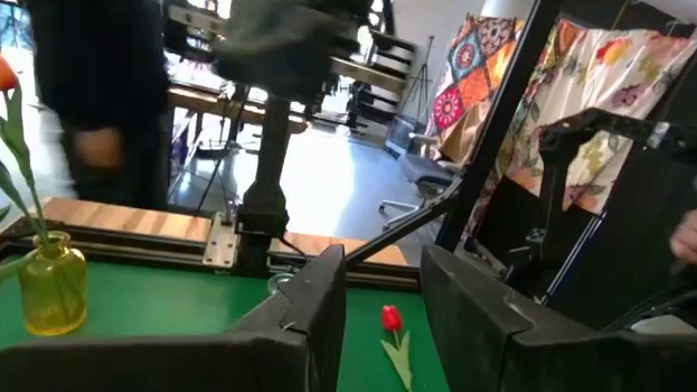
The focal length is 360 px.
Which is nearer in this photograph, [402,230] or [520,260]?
[402,230]

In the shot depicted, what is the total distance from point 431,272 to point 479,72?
11.167ft

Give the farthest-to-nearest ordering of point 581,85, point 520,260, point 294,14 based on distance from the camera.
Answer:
point 581,85, point 520,260, point 294,14

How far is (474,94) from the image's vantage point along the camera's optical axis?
3139mm

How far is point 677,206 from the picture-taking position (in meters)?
1.749

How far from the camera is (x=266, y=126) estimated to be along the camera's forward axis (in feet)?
1.908

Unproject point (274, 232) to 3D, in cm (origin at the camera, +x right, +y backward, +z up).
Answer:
(-12.7, -62.8, -6.3)

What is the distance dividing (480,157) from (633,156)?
6.166ft

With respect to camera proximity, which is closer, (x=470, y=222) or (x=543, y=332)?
(x=543, y=332)

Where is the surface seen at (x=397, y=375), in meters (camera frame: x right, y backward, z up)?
(0.075, -0.543, -0.272)

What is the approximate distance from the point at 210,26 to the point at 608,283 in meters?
2.410

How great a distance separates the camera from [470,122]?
284.1 cm

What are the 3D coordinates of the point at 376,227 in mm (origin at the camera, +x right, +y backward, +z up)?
(220, -2853, -252)

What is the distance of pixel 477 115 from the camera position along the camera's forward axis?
110.47 inches

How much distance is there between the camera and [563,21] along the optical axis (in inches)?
96.67

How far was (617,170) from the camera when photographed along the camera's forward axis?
6.629 ft

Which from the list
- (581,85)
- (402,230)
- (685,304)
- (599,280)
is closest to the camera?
(402,230)

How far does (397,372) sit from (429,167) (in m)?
2.459

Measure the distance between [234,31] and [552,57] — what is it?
9.316 feet

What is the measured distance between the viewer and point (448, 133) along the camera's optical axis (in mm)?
3049

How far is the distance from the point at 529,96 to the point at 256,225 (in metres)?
2.618

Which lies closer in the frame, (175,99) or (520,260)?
(520,260)

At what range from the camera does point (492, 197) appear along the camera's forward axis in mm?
2875
